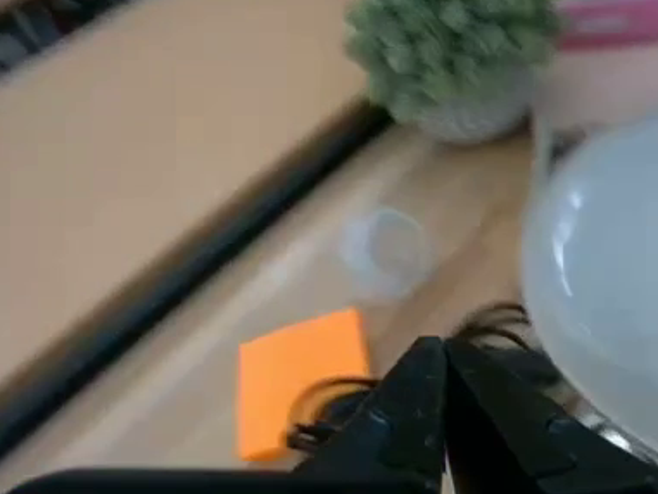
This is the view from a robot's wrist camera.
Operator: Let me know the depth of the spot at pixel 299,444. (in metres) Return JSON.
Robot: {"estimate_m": 0.284}
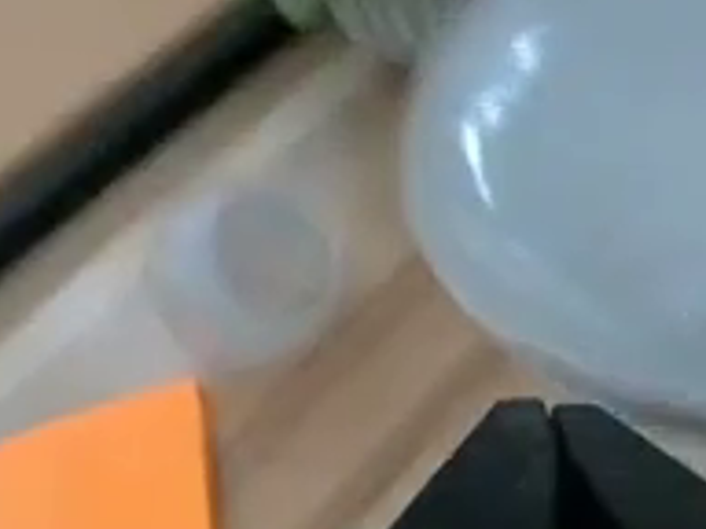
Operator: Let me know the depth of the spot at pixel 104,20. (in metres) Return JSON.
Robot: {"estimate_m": 0.596}
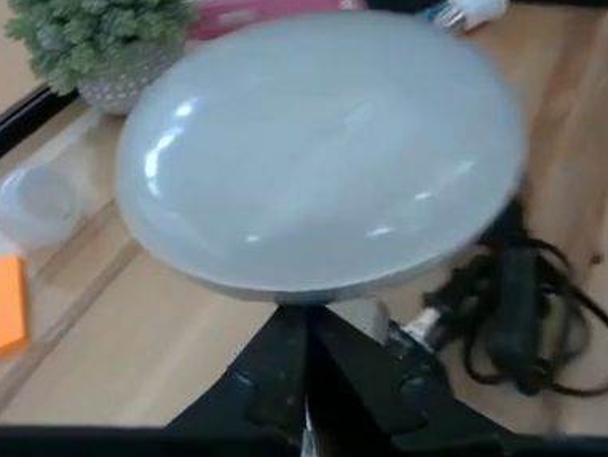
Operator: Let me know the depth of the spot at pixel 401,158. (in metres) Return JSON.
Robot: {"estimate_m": 0.114}
